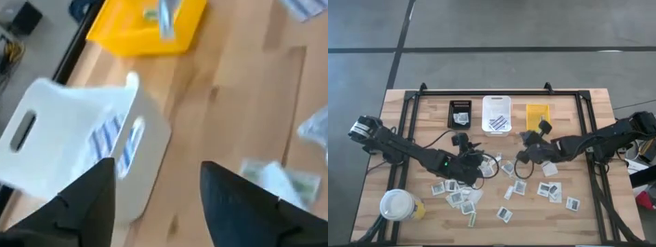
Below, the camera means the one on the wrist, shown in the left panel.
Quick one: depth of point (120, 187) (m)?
0.26 m
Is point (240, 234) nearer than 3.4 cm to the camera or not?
No
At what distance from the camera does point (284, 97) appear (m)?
0.29 m
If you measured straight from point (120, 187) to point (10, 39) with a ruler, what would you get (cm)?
333 cm
